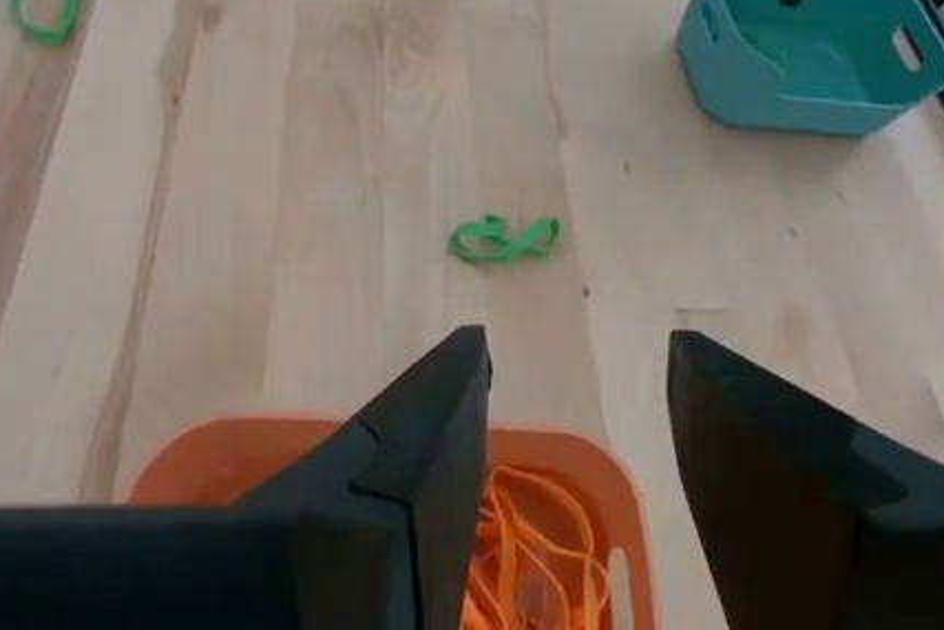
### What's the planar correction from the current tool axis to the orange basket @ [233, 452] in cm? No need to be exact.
10 centimeters to the left, then 9 centimeters down

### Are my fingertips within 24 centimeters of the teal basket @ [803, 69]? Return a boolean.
false

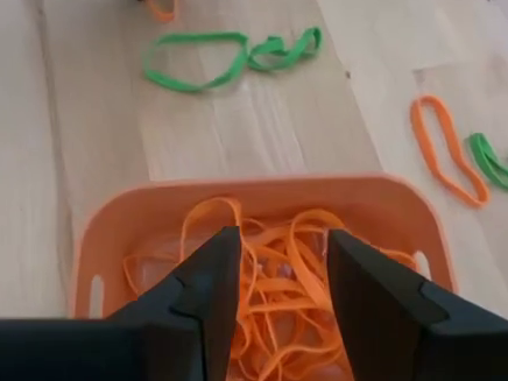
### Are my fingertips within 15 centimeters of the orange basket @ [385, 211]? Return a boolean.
true

